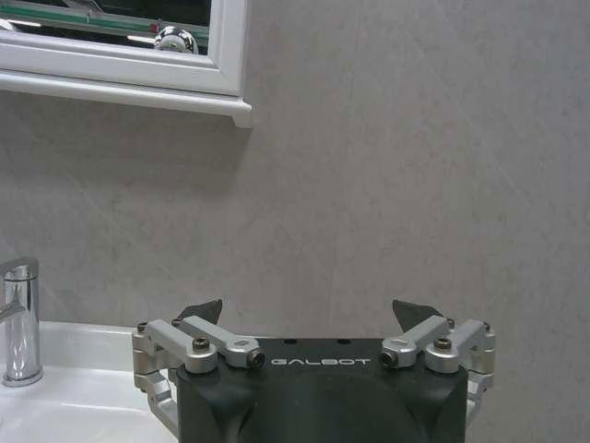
**how far is pixel 537,349 from pixel 276,139 in real life
(in cm) Leave out the unit.**
62.6

**Depth estimate for pixel 397,158, please. (in cm) Leave out the unit.**
63.1

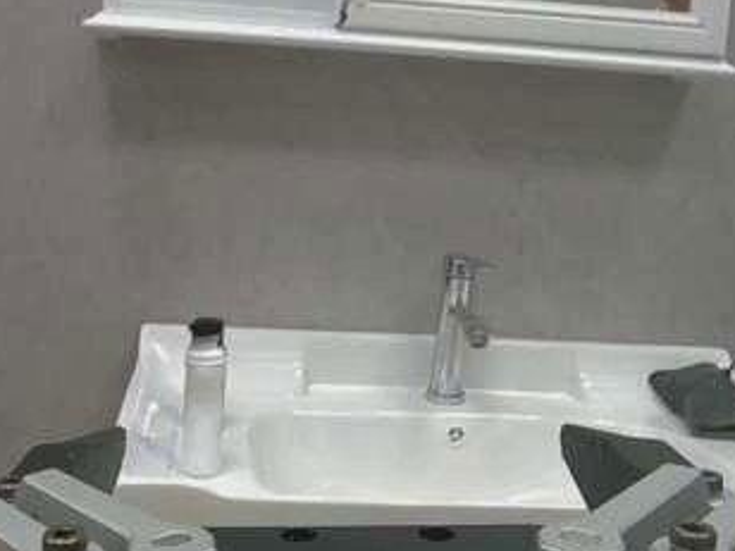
**how far is pixel 435,134 from pixel 25,337 in real life
(in cm) Leave out the unit.**
60.0

**Depth estimate for pixel 225,1, please. (in cm) Leave out the unit.**
116.3

